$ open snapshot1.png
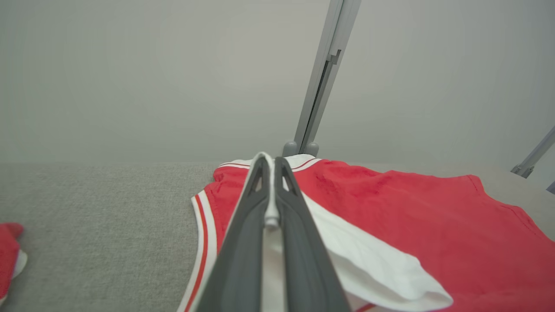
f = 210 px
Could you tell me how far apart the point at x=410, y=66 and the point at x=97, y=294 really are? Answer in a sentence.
The distance separating the point at x=410, y=66 and the point at x=97, y=294 is roughly 727 mm.

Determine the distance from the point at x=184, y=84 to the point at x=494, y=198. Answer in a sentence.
The point at x=494, y=198 lies at a distance from the point at x=184, y=84 of about 632 mm.

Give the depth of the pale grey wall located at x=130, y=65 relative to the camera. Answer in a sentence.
Seen from the camera, the pale grey wall located at x=130, y=65 lies at a depth of 438 mm.

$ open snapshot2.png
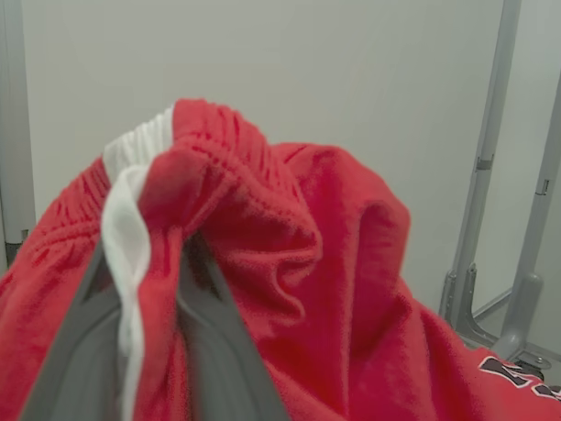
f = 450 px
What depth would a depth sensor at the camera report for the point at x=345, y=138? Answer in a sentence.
From the viewpoint of this photo, the point at x=345, y=138 is 797 mm away.

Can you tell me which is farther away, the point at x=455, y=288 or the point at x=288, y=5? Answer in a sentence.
Looking at the point at x=455, y=288 and the point at x=288, y=5, the one further back is the point at x=455, y=288.

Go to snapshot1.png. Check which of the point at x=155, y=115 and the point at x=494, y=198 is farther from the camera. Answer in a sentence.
Comparing how far the point at x=155, y=115 and the point at x=494, y=198 are from the camera, the farther is the point at x=155, y=115.

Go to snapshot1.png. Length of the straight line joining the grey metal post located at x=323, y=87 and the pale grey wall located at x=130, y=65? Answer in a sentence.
Measured point to point, the grey metal post located at x=323, y=87 and the pale grey wall located at x=130, y=65 are 449 mm apart.

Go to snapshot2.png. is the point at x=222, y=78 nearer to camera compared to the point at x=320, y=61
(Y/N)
Y

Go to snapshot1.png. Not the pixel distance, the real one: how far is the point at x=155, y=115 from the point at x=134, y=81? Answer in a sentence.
Between the point at x=155, y=115 and the point at x=134, y=81, the distance is 86 mm.

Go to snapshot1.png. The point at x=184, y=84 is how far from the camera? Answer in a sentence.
The depth of the point at x=184, y=84 is 482 mm.

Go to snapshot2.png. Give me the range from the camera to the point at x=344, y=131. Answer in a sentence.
The point at x=344, y=131 lies at roughly 795 mm from the camera.

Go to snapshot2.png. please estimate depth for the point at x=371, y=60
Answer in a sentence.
The point at x=371, y=60 has a depth from the camera of 791 mm.

